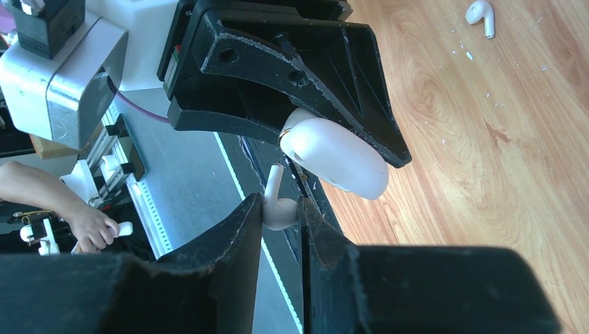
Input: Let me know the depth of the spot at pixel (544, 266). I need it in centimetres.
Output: 26.0 cm
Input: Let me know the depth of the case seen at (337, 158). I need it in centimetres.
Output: 13.2 cm
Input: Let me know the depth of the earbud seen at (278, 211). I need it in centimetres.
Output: 13.9 cm
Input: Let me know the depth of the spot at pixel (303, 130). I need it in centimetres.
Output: 13.6 cm
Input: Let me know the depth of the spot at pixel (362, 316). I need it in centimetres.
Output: 3.0 cm
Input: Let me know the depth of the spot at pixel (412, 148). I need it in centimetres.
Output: 31.2 cm
